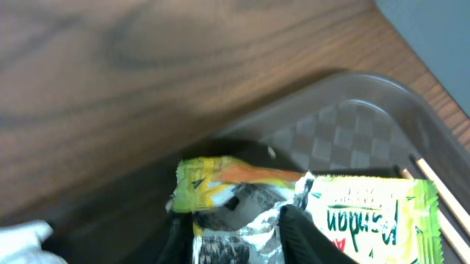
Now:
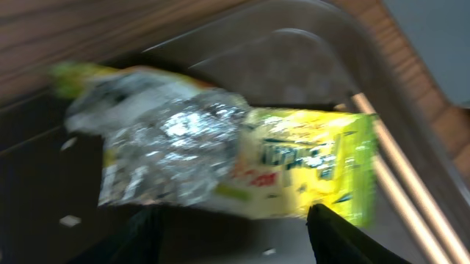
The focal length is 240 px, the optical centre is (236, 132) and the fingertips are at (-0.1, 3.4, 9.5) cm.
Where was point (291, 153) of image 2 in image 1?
[357, 218]
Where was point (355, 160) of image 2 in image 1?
[418, 225]
